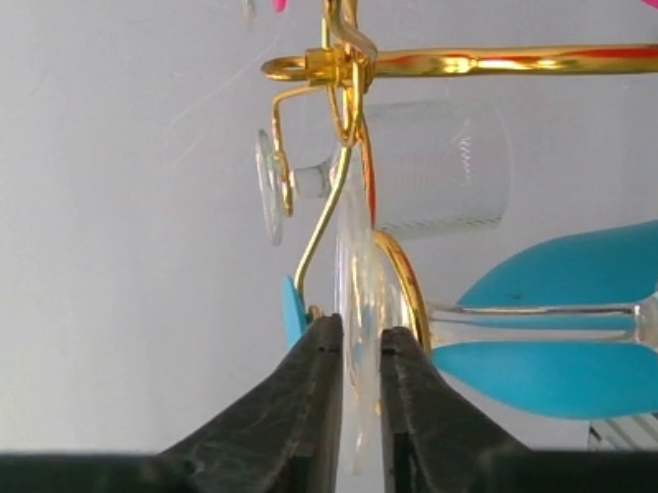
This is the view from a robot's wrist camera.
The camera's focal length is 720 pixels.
How far into the scene is the spot at <314, 27>, counting from the camera? Report lengths in meters. No need to be exact. Digits only. 0.55
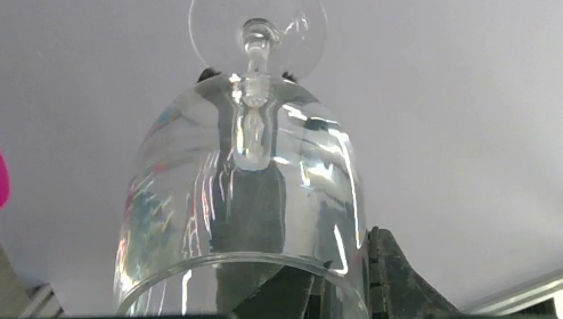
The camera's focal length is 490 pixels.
How far into the scene is the spot at <154, 242>, counting from the camera? Report lengths in meters. No need to be exact. Digits only. 0.12
